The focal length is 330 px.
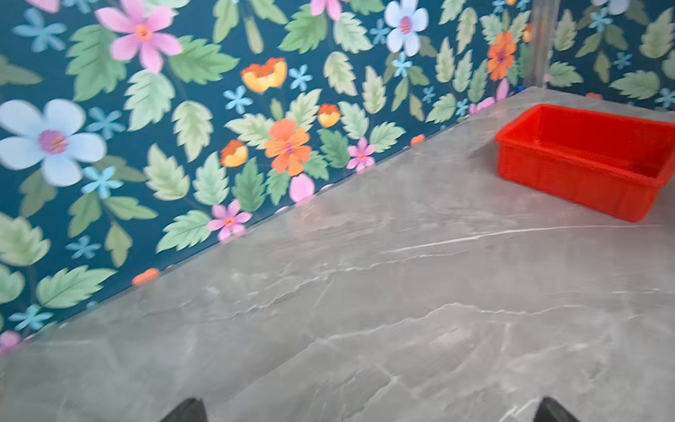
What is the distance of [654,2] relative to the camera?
19.27 inches

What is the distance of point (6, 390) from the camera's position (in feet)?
1.254

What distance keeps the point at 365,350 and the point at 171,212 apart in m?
0.337

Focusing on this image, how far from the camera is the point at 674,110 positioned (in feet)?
1.671

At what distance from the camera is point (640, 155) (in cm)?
40.2

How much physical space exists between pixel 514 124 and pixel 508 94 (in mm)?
328

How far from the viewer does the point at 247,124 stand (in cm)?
50.0

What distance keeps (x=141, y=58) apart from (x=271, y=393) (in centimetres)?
37.6

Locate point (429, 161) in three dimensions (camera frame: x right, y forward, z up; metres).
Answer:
(0.160, 0.556, 0.078)

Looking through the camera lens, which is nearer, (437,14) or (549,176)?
(549,176)

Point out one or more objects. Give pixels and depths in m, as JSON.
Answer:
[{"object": "bin", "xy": [579, 179], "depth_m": 0.373}]

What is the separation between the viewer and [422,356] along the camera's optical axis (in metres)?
0.292

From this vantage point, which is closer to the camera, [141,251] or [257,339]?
[257,339]

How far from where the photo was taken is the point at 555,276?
0.320 metres

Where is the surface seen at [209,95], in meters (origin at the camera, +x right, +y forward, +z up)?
(-0.163, 0.466, 0.140)

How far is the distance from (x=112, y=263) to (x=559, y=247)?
0.564 metres

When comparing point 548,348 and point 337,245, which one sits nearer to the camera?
point 548,348

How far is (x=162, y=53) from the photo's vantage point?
429 millimetres
